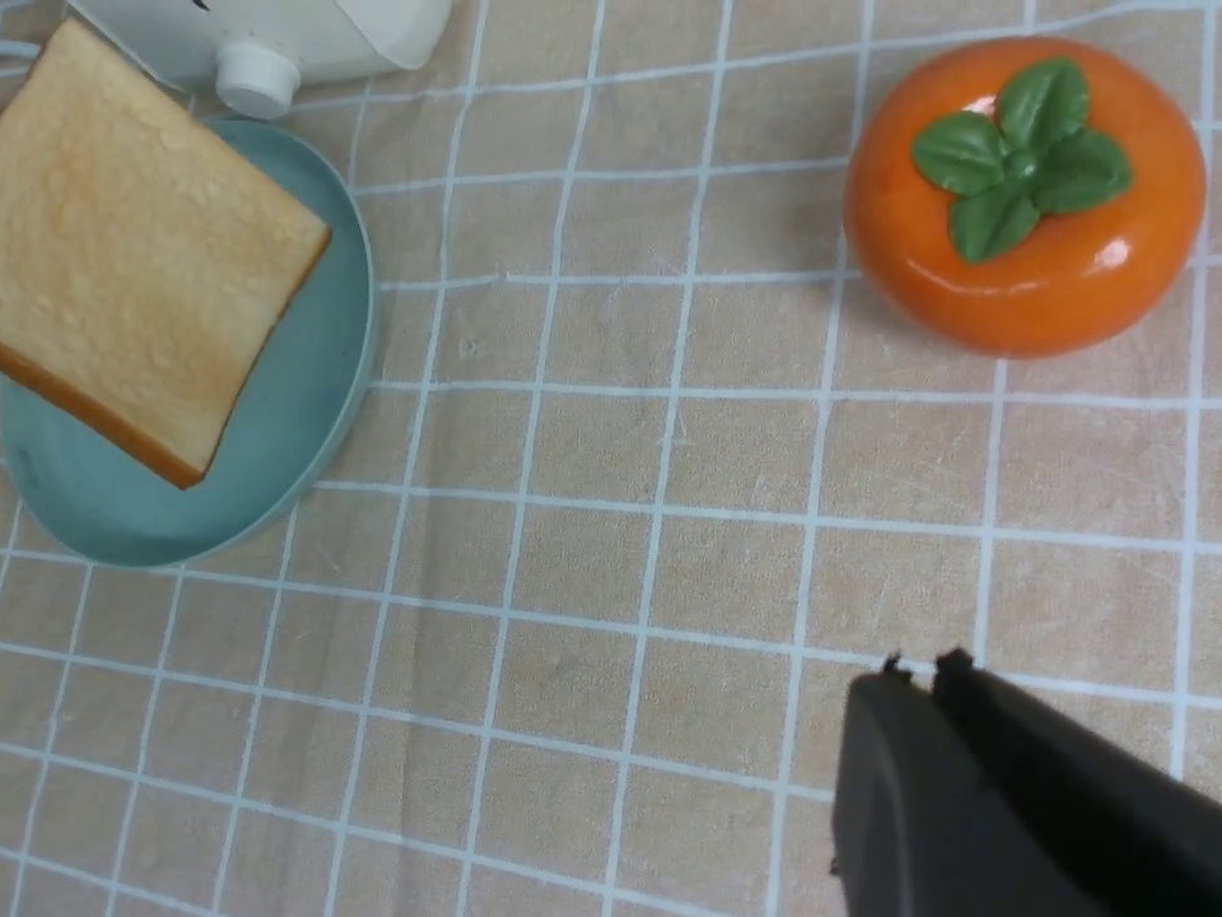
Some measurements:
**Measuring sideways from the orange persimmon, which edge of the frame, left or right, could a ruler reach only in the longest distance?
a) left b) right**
a

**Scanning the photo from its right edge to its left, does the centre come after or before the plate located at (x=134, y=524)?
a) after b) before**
b

